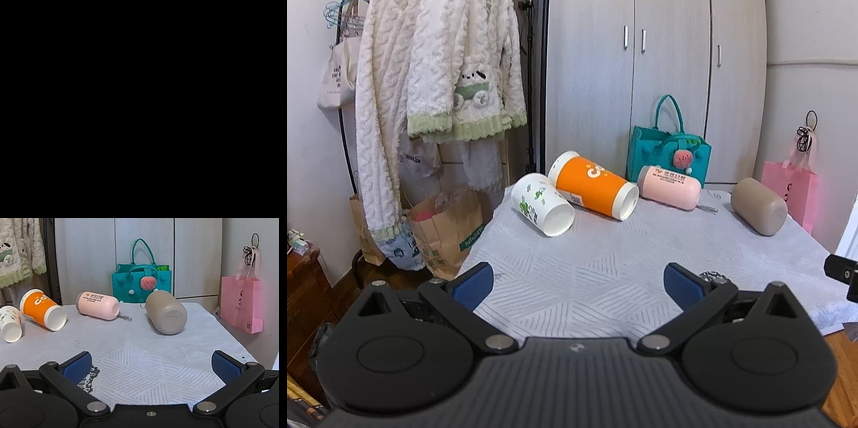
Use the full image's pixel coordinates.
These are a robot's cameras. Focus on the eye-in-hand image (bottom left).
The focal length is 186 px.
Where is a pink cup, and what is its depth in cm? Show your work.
Pixel: (98, 305)
Opposite edges: (95, 317), (100, 294)
Span in pixels = sqrt((100 - 95)^2 + (317 - 294)^2) = 24 px
Physical span: about 6.2 cm
Distance = focal length * physical span / span in pixels = 186 * 6.2 / 24 = 48.1 cm
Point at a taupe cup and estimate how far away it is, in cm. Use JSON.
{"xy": [166, 314], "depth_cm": 38.2}
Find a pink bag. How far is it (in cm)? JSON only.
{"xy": [240, 305], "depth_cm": 91.7}
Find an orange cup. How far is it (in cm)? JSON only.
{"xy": [43, 311], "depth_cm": 38.5}
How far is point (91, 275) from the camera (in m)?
1.047
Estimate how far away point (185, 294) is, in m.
1.241
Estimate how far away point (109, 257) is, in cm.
103.4
